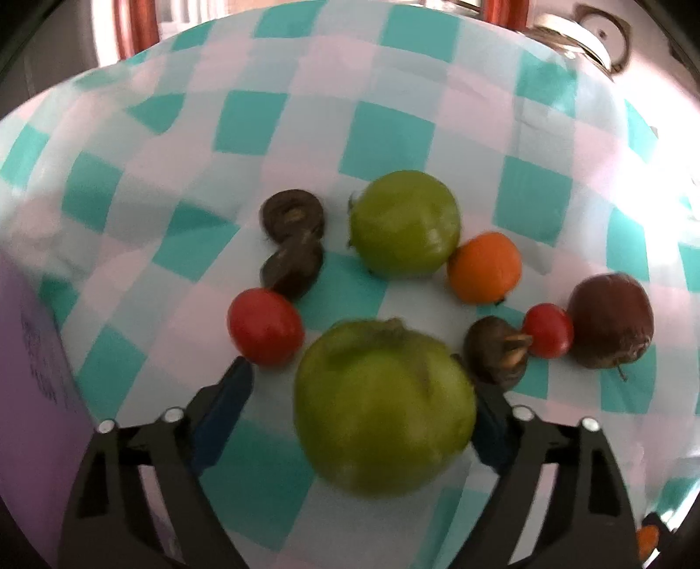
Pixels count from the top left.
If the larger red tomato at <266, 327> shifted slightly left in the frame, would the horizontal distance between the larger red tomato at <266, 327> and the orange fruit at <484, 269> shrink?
No

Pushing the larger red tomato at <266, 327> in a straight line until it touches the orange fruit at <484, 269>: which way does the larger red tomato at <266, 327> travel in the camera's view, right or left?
Right

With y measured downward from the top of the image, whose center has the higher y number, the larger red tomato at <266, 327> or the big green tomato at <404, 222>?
The larger red tomato

